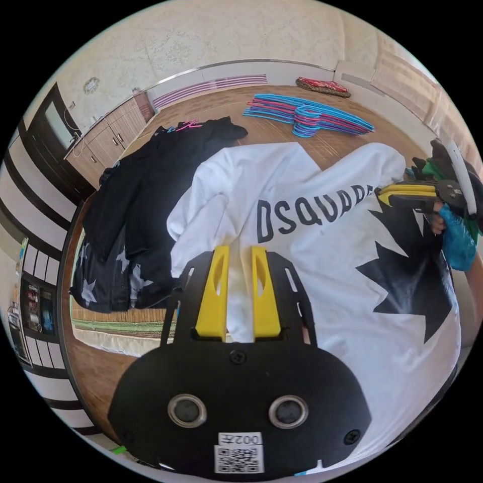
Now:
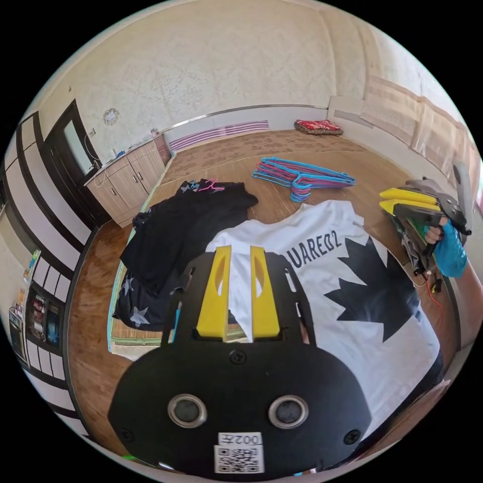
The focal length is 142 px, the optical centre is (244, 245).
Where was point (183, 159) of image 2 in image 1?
[167, 113]
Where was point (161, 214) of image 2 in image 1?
[128, 163]
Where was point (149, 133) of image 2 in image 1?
[131, 93]
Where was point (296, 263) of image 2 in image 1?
[307, 205]
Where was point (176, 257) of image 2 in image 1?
[128, 206]
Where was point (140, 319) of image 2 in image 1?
[89, 296]
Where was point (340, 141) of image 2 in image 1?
[348, 101]
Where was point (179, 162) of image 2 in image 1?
[161, 116]
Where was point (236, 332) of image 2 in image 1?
hidden
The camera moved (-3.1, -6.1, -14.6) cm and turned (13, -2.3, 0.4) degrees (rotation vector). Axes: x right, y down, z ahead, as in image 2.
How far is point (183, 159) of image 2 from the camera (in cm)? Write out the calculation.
Same point in image 1: (167, 113)
Lens distortion: too large to triangulate
Depth ≈ 116.5 cm
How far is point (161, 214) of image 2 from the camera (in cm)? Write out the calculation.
Same point in image 1: (128, 163)
Lens distortion: too large to triangulate
Depth ≈ 57.7 cm
